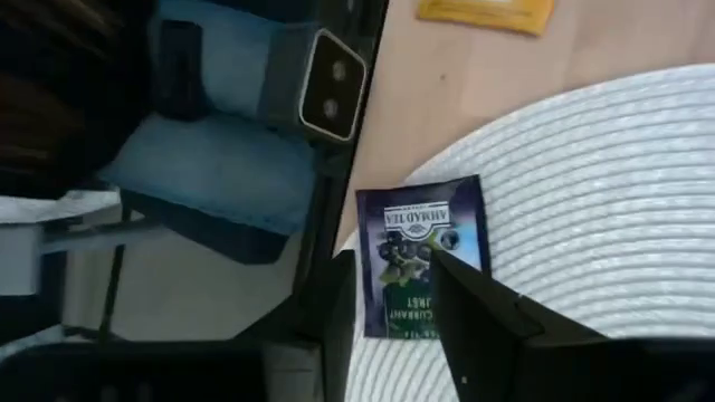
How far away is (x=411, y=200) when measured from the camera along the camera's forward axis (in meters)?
0.17

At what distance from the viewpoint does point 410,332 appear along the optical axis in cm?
17.0

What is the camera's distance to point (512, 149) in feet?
0.53

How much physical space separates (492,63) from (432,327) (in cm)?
12.6

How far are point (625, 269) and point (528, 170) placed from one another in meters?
0.05

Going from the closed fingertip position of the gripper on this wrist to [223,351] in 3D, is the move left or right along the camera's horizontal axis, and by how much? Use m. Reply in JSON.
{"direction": "left", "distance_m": 0.024}

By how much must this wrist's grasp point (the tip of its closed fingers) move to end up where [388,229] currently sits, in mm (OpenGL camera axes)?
(1, 5, -67)

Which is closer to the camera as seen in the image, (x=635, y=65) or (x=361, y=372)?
(x=635, y=65)

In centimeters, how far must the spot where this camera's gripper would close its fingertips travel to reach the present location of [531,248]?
7.7

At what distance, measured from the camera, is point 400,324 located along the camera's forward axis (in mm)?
171

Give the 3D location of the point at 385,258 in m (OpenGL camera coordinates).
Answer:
(0.011, -0.027, -0.176)

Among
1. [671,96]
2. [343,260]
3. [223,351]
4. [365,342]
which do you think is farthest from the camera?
[365,342]

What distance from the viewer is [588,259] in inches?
5.77

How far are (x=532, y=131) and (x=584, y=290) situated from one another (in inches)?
2.77

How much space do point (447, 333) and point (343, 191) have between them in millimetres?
119

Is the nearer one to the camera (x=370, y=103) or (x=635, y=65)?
(x=635, y=65)

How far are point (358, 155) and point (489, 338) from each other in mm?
141

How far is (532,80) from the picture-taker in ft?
0.53

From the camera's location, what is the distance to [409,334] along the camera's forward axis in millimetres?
170

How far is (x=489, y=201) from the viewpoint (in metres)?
0.16

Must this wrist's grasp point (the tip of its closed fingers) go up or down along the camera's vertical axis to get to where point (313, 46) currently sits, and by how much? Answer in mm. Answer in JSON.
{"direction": "up", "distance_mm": 83}

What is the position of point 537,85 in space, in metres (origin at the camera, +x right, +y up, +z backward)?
(0.077, 0.052, -0.161)

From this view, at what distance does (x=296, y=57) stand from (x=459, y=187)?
90mm

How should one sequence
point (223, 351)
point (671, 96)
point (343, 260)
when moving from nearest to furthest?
point (223, 351), point (343, 260), point (671, 96)

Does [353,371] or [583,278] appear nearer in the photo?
[583,278]

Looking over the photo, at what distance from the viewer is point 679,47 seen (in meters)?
0.14

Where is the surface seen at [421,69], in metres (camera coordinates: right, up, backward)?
(0.029, 0.068, -0.185)
